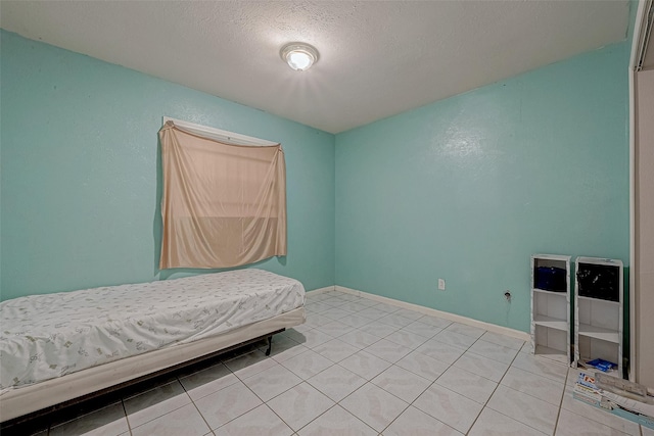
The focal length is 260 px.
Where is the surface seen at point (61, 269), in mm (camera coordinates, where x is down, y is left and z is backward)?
(418, 2168, -2121)

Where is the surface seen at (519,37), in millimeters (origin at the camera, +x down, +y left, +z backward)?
(-1405, -1497, -2016)

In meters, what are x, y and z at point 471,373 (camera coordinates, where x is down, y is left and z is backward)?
(1.18, -1.10, -1.98)

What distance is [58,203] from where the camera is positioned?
2.11 m

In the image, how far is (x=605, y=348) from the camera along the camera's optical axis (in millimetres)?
2062

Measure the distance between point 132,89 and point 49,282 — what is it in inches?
71.4

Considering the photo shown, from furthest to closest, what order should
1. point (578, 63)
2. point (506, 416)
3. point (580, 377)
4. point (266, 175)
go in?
point (266, 175), point (578, 63), point (580, 377), point (506, 416)

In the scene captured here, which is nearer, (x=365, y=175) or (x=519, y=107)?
(x=519, y=107)

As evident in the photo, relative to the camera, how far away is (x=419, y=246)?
330cm

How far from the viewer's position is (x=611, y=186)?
211 centimetres

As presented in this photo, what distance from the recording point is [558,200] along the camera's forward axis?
234 cm

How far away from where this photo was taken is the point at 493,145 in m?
2.70

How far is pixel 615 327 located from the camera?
6.68 feet

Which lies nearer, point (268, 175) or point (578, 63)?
point (578, 63)

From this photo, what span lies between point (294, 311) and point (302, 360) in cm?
41

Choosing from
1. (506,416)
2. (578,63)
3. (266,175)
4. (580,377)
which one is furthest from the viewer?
(266,175)

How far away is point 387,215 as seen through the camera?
143 inches

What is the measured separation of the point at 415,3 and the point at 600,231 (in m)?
2.31

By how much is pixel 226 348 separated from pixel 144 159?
1927 millimetres

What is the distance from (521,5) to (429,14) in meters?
0.58

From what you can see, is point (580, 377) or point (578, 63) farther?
point (578, 63)

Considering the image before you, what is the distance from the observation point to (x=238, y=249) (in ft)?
10.3

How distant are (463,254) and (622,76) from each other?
6.36 feet
